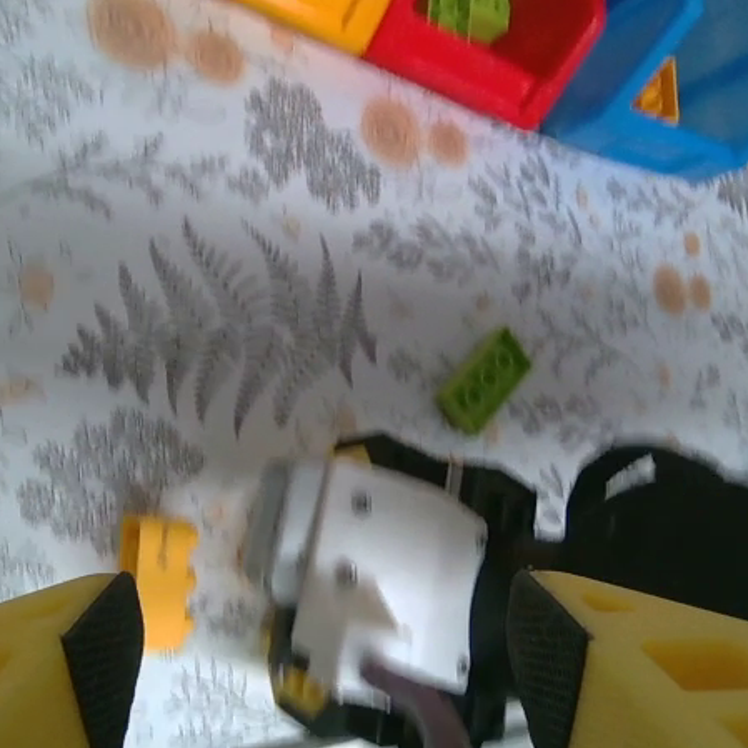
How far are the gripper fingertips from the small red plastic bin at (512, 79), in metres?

0.347 m

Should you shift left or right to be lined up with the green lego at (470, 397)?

right

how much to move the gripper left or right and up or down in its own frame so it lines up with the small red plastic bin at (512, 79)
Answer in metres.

0.107 m right, then 0.058 m up

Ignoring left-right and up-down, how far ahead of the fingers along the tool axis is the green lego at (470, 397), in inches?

9.6 in

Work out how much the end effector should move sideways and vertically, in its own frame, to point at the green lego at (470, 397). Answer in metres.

0.083 m right, then 0.101 m down

